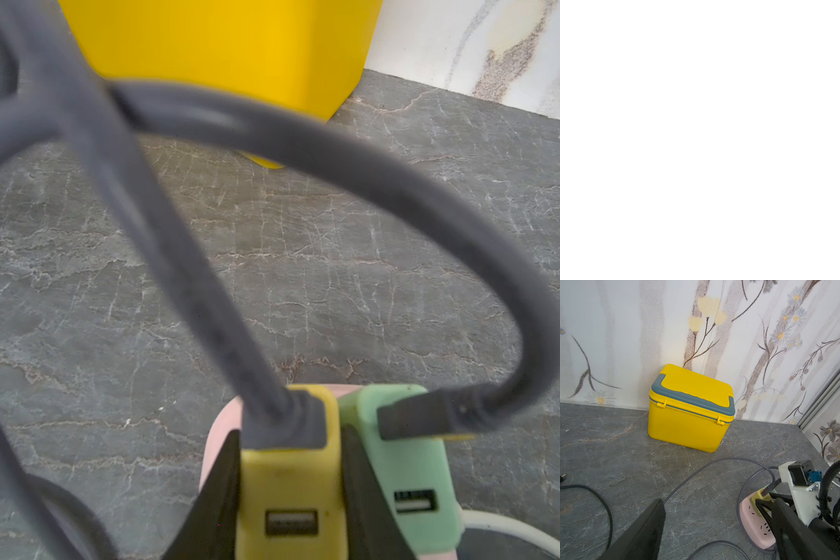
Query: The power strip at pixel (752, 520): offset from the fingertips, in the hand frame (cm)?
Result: right 8 centimetres, down 25 centimetres, forward 15 centimetres
